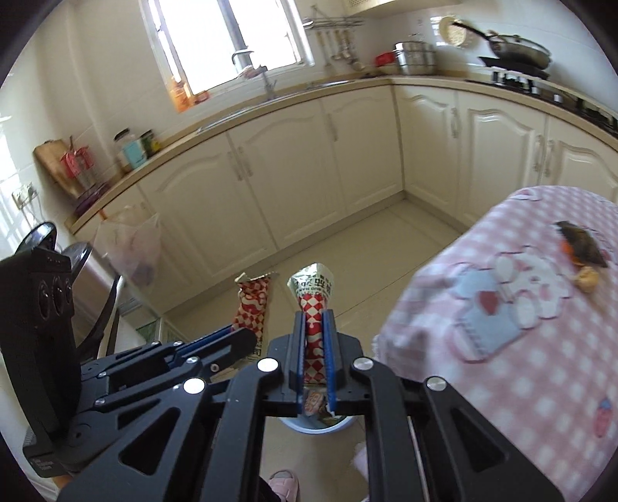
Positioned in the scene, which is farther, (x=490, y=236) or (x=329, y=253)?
(x=329, y=253)

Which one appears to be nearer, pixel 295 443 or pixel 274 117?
pixel 295 443

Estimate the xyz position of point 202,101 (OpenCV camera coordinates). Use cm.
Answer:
(-66.8, -96.0, 110.9)

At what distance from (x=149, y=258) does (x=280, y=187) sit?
0.663 m

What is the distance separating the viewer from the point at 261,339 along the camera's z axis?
162 millimetres

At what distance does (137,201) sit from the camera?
0.782m

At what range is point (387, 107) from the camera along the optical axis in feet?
3.337

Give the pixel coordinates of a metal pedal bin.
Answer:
(89, 270)

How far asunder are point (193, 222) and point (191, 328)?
56.4cm

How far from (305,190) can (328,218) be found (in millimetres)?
228

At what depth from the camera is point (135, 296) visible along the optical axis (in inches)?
25.08

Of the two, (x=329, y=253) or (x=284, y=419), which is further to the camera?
(x=329, y=253)

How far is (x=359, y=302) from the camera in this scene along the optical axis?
3.292ft

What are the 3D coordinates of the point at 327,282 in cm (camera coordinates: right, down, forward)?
(1.0, 1.4, 14.2)

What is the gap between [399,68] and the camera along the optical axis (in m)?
1.071

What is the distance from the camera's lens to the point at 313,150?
1010mm

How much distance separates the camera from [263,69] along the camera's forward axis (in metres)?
1.014

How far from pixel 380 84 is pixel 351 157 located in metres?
0.431

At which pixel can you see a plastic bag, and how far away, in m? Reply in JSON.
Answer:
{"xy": [131, 247], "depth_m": 0.752}
